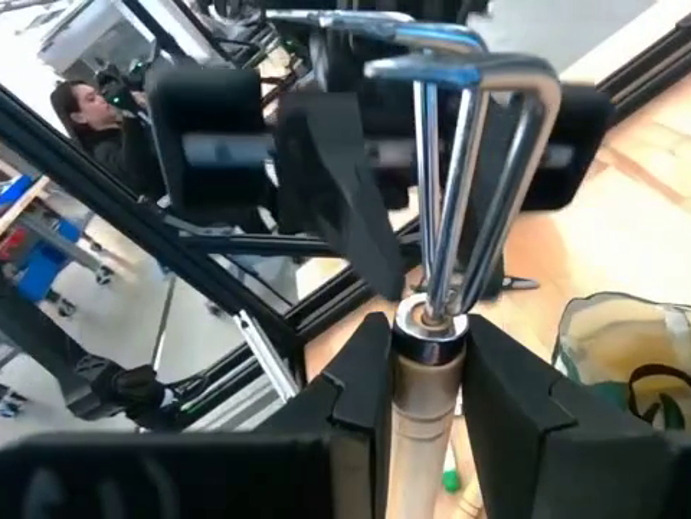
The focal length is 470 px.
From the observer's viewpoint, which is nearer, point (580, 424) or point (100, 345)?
point (580, 424)

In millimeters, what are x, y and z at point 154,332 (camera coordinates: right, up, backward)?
(-1315, -504, -3364)

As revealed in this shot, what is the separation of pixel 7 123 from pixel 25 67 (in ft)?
16.053

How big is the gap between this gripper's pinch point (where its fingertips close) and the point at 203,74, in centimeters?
13.6

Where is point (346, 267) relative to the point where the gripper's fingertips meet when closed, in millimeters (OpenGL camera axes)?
(-17, 6, -605)

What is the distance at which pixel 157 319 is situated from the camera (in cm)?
348.5

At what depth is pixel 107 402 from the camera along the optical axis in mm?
678

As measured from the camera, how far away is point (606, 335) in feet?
1.011

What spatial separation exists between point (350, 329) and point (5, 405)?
400.7 centimetres

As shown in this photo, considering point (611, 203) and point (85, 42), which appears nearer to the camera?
point (611, 203)

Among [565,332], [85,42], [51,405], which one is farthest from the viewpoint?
[85,42]

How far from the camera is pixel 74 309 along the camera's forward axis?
486.9 centimetres

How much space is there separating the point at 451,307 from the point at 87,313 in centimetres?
515.6

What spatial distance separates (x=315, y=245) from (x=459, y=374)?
524mm

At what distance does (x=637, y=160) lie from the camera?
51.1 cm

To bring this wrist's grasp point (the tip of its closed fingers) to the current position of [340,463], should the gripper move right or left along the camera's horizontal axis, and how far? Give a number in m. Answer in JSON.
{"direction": "left", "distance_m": 0.020}

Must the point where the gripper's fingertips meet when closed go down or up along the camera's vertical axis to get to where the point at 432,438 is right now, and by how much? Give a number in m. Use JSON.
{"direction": "down", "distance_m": 0.023}

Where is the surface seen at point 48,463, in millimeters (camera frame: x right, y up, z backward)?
(-22, -15, -36)

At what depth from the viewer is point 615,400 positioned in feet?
0.865

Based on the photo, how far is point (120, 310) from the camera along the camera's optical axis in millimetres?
4114

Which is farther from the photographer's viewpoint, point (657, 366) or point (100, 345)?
point (100, 345)

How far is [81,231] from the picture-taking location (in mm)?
4982

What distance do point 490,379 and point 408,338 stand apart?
1.9 cm

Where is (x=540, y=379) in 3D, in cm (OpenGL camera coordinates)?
(3.0, -1.9, -7.1)

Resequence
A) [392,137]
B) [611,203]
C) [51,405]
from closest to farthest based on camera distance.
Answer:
[392,137]
[611,203]
[51,405]

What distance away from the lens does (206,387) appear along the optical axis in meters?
0.759

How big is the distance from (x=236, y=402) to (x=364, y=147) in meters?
0.622
